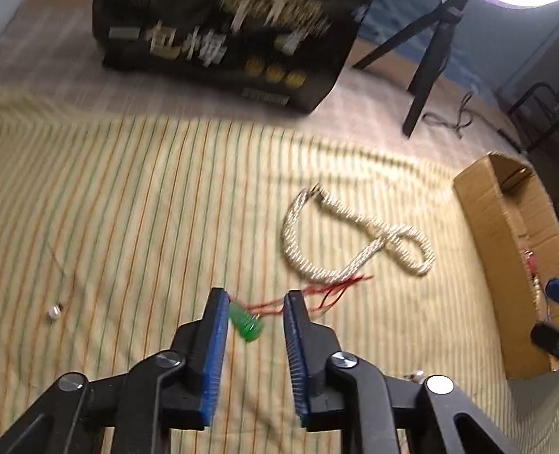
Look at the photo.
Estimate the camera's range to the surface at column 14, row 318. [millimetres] ~144 millimetres
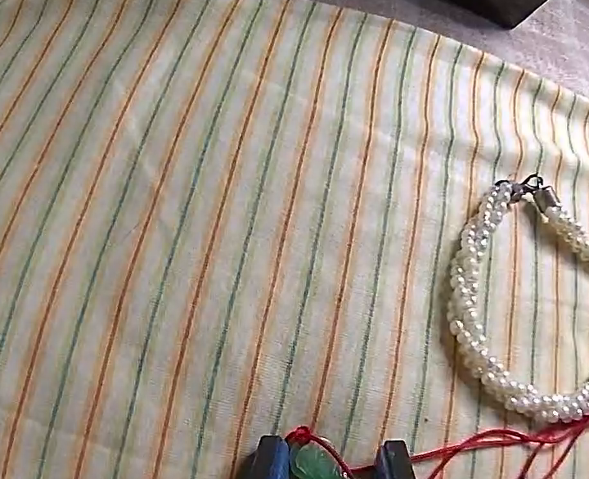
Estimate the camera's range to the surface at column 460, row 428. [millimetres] ~125 millimetres
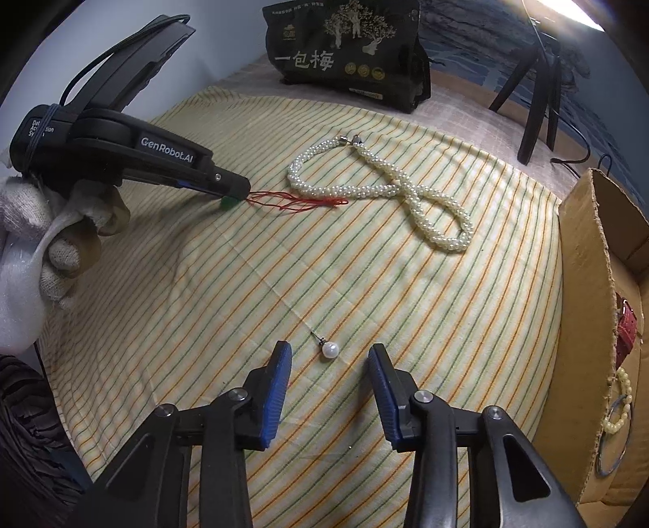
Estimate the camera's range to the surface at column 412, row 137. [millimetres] ~199 millimetres
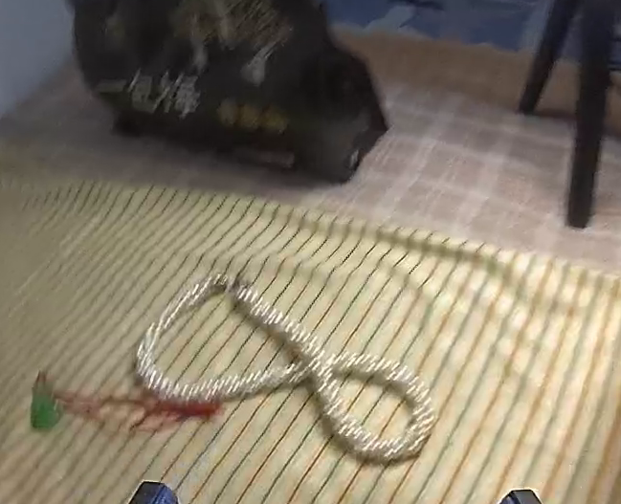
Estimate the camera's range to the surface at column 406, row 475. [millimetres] ~224 millimetres
